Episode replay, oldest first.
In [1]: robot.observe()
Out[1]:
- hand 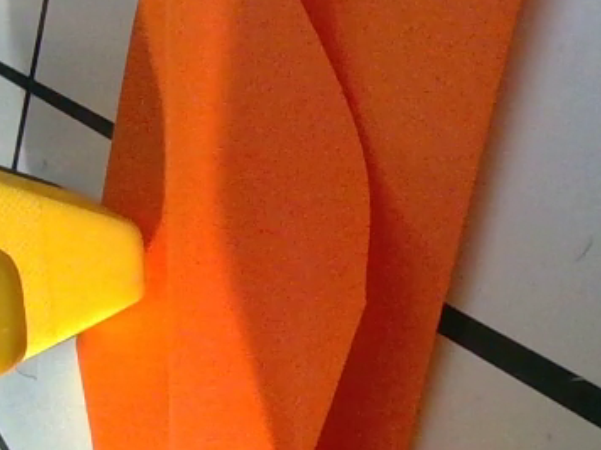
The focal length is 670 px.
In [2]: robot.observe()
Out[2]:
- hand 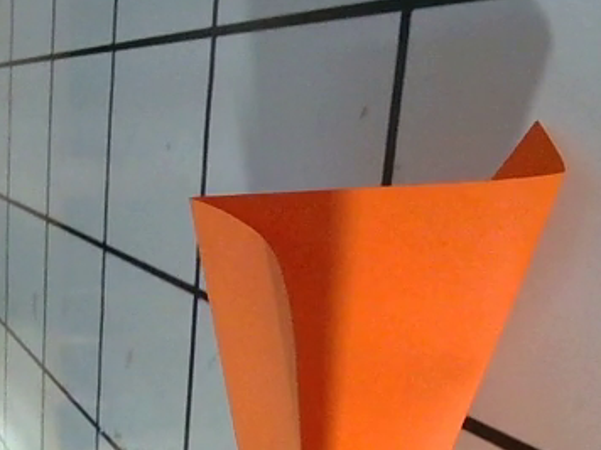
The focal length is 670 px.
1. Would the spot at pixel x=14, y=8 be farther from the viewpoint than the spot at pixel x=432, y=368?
yes
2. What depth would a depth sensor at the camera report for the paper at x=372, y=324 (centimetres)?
approximately 11.9 cm
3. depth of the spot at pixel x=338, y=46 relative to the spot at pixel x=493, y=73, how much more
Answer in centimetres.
approximately 4.3 cm
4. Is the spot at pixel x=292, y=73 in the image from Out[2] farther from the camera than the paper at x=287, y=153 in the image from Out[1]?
yes
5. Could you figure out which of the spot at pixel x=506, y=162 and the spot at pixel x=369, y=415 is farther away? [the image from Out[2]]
the spot at pixel x=506, y=162
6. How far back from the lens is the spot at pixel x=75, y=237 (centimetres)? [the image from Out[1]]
approximately 12.8 cm
